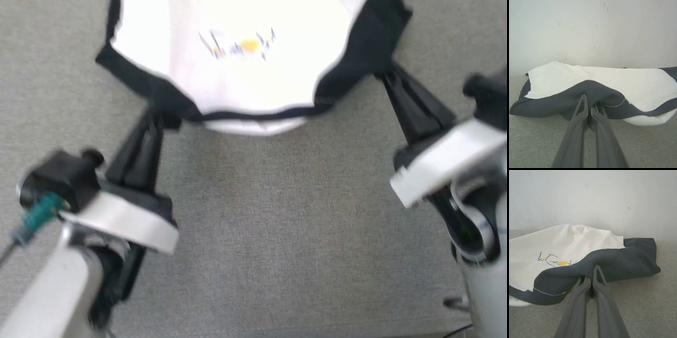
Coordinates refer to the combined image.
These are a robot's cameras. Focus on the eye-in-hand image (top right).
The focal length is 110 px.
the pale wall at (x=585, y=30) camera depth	459 mm.
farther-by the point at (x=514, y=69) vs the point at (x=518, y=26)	81 mm.
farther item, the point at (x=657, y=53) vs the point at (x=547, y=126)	The point at (x=657, y=53).
